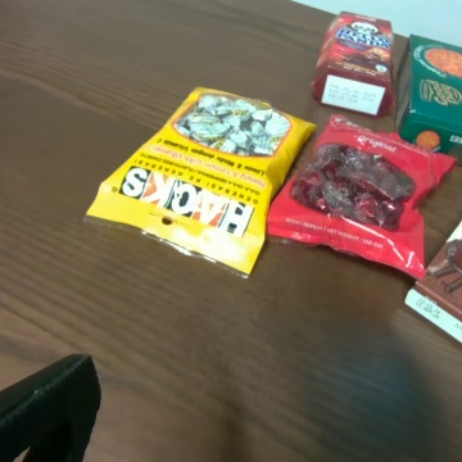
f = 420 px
Horizontally in the image, the yellow packet located at (x=195, y=185) is, relative to the red snack packet located at (x=343, y=207), to the left.
Moving the yellow packet located at (x=195, y=185) over to the teal biscuit box located at (x=445, y=113) requires a horizontal shift in the frame to the right.
Considering only the image's vertical axis, the way the red snack packet located at (x=343, y=207) lies from the teal biscuit box located at (x=445, y=113) is down.
Vertical direction in the photo, the teal biscuit box located at (x=445, y=113) to the yellow packet located at (x=195, y=185): down.
